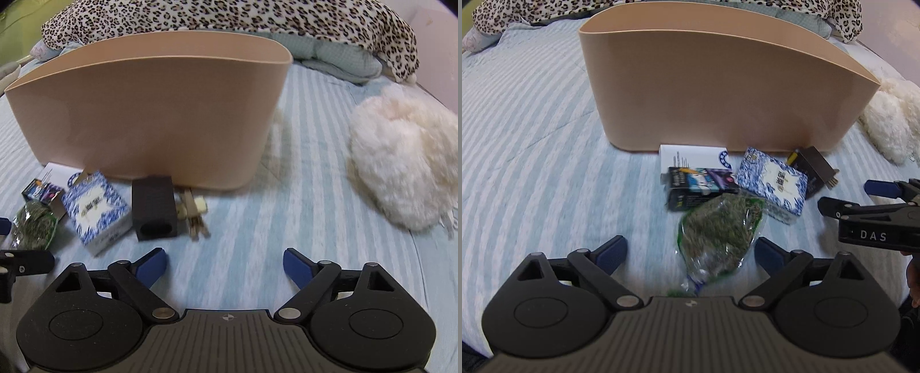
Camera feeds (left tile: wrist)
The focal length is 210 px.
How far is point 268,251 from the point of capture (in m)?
0.158

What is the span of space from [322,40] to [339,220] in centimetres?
58.5

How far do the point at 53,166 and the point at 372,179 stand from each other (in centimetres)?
32.2

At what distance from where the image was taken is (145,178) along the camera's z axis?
0.503ft

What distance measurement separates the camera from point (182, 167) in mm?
159

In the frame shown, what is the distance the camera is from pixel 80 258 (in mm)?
133

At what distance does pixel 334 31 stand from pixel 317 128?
0.436 metres

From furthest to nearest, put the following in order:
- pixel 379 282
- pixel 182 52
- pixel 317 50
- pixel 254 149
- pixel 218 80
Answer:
pixel 317 50
pixel 182 52
pixel 254 149
pixel 218 80
pixel 379 282

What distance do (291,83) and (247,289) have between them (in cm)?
42.1

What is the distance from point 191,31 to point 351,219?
29.9 centimetres

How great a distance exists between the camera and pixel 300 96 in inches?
14.04

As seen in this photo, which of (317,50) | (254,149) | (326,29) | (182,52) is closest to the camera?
(254,149)

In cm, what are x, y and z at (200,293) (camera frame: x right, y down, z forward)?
(-1.9, 6.2, 13.4)

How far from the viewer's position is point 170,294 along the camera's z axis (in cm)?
13.1

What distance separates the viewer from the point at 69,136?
136 mm

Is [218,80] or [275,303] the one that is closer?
[218,80]

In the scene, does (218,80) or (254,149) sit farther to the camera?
(254,149)

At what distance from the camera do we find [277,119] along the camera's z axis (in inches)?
10.97

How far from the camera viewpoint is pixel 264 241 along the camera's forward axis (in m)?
0.163

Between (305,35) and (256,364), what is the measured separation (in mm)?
692

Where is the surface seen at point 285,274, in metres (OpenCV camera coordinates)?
(0.042, 0.054, 0.147)

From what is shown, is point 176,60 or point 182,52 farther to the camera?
point 182,52

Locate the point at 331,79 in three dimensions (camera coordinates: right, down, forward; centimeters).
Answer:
(28.4, -33.9, 47.7)
